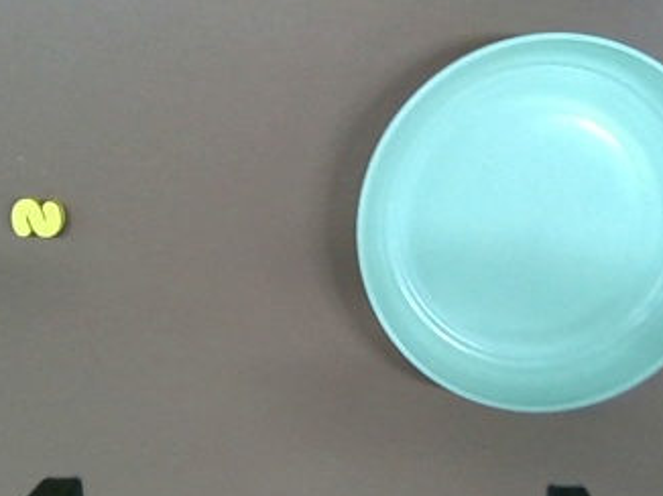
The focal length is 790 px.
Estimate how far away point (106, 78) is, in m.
0.40
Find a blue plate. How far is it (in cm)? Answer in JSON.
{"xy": [552, 200], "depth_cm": 42.2}
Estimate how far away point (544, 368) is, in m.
0.43
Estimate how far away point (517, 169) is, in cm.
41.8
